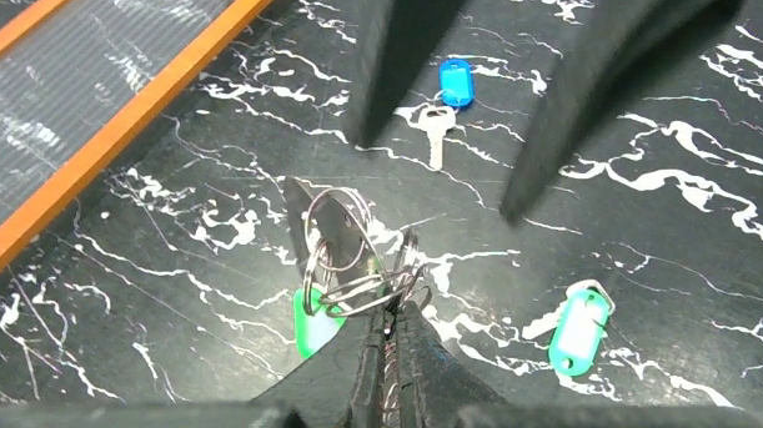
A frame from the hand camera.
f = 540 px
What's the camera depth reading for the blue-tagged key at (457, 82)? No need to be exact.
About 15 in
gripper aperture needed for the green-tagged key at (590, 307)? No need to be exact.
About 1 in
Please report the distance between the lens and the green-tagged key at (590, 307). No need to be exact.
About 11 in
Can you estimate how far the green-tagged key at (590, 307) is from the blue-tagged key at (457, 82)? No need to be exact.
About 7 in
